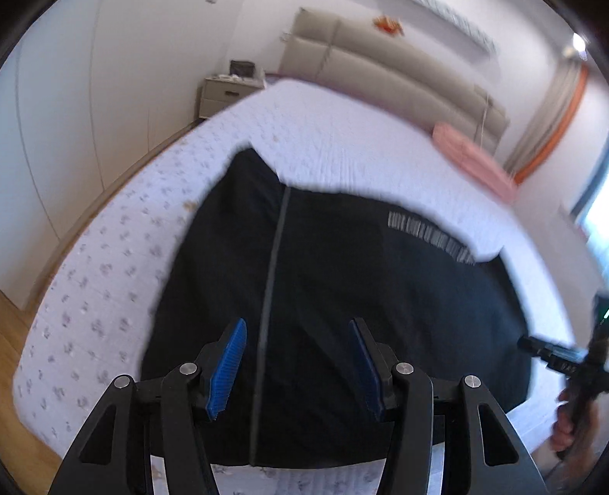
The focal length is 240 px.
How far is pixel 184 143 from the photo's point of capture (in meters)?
0.449

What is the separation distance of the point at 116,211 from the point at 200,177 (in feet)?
0.524

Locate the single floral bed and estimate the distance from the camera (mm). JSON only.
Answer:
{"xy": [111, 297], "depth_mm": 207}

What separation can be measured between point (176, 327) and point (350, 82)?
6.123 ft

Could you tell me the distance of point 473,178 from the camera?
1.179 m

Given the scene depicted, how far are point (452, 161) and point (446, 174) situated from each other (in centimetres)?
43.5

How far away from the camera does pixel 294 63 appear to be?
139.8cm

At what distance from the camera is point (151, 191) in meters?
0.328

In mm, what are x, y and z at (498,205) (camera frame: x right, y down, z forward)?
(1237, -282, 1130)

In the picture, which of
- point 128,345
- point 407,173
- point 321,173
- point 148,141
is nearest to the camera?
point 128,345

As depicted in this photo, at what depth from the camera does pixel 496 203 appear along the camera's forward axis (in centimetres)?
113.3

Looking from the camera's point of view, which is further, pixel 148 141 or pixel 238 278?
pixel 148 141

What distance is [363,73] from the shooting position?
4.544 feet

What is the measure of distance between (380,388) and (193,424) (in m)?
0.058

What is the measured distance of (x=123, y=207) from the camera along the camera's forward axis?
295mm

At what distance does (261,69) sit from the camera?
5.284 ft

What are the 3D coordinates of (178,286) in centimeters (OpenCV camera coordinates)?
(-10.5, 3.2, 17.9)

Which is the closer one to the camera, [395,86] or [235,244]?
[235,244]
